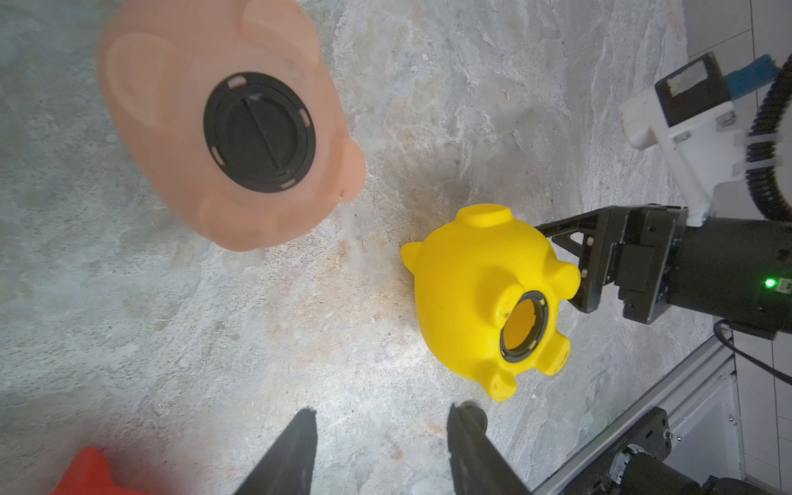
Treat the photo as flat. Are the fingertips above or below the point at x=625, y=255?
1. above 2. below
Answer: 2
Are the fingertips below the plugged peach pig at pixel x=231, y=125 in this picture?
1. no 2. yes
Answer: 2
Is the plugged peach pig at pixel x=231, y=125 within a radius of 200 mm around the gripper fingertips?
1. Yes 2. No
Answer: 1
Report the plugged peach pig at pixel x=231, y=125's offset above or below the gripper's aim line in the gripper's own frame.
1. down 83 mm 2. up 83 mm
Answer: 2
